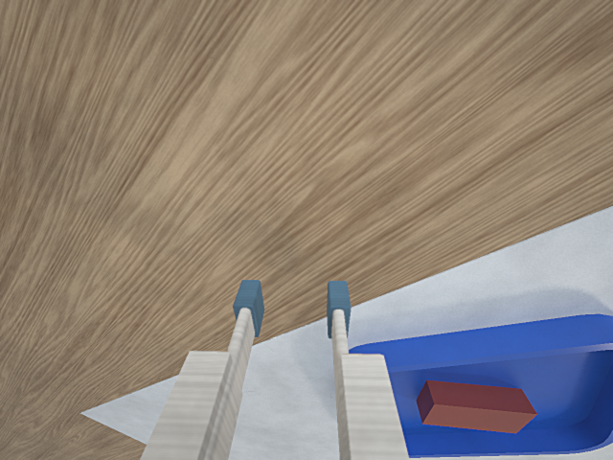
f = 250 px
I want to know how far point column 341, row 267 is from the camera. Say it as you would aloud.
five inches

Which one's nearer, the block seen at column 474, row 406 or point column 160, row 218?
point column 160, row 218

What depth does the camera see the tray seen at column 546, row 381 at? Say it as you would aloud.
seven inches

